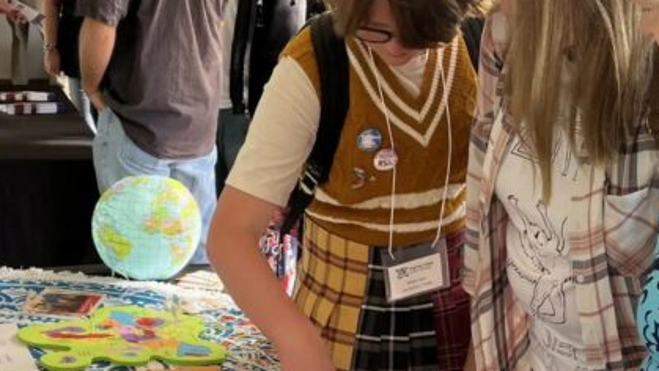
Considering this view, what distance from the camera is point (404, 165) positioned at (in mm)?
1647

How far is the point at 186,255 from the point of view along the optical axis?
7.18 ft

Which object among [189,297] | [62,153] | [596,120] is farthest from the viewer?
[62,153]

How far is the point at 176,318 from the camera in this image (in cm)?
199

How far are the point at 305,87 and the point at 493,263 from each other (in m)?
0.38

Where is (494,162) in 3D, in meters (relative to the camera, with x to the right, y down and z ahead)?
(0.23, -0.03, 1.48)

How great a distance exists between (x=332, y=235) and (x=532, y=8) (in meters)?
0.53

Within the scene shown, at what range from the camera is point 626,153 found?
135 cm

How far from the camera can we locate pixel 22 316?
1978mm

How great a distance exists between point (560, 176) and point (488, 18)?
0.29m

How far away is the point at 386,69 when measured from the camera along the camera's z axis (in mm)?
1608

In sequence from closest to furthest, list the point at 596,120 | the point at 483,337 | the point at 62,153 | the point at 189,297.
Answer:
the point at 596,120 < the point at 483,337 < the point at 189,297 < the point at 62,153

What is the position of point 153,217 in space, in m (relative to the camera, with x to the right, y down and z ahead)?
(-0.36, 0.07, 2.11)

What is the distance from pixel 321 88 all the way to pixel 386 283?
1.08ft

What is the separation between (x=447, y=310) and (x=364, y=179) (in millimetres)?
265

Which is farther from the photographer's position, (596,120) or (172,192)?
(172,192)

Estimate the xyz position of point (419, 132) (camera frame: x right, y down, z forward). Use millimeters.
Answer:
(138, -82, 1647)

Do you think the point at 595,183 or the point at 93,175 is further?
the point at 93,175

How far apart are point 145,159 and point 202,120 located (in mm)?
219

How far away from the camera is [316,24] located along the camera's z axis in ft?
5.25

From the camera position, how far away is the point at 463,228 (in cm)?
171

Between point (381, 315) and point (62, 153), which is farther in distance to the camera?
point (62, 153)

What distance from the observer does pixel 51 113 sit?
13.5 feet
